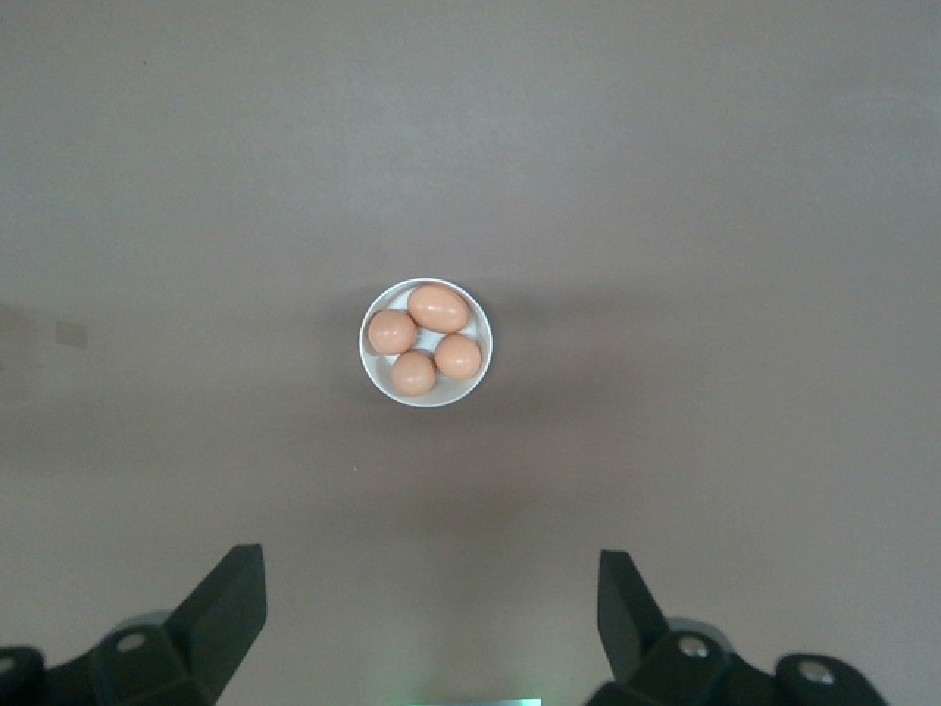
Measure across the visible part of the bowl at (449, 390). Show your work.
Actual span ≈ 12.1 cm
Edge pixels: (359, 342), (491, 342)
Span in the image = 491 - 359 = 132 px
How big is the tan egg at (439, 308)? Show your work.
Actual span ≈ 5.6 cm
Edge pixels: (409, 295), (466, 320)
Span in the image = √((466 - 409)² + (320 - 295)²) = 62 px
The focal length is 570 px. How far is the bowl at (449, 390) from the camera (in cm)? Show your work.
Distance from the camera = focal length · actual span / span in the image = 570 · 12.1 / 132 = 52.2 cm
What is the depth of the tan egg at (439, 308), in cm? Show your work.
Distance from the camera = focal length · actual span / span in the image = 570 · 5.6 / 62 = 51.5 cm
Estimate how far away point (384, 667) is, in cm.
64.5
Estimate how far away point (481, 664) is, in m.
0.65
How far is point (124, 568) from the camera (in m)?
0.61
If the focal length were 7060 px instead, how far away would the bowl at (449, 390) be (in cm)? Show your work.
Distance from the camera = focal length · actual span / span in the image = 7060 · 12.1 / 132 = 647.2 cm
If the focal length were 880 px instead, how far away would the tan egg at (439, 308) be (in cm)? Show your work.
Distance from the camera = focal length · actual span / span in the image = 880 · 5.6 / 62 = 79.5 cm
